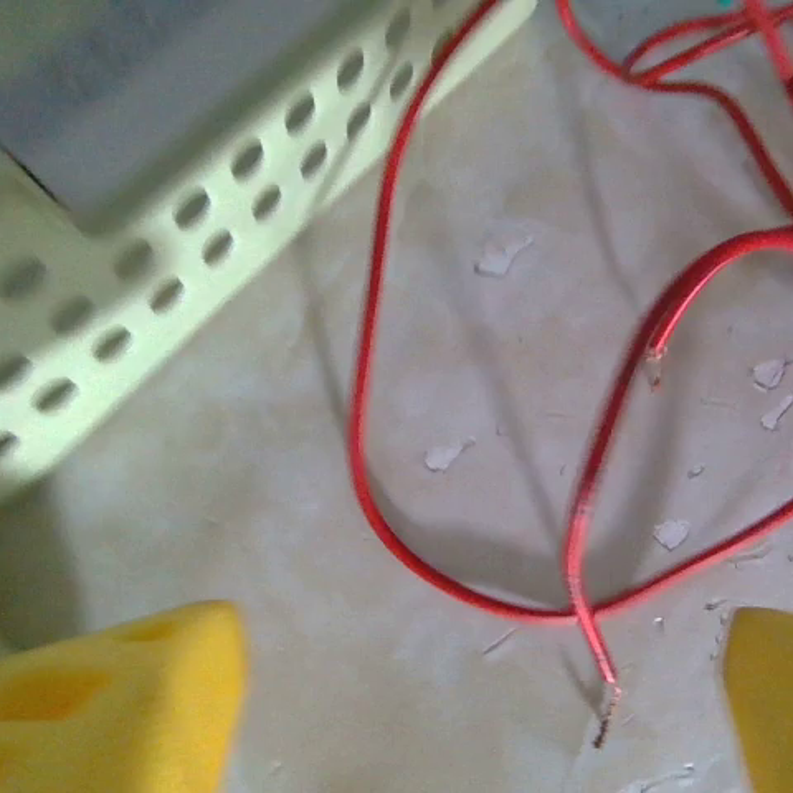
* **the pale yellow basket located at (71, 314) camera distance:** 11.7 cm
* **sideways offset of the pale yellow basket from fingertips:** 7.5 cm left
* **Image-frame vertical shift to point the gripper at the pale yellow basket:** up
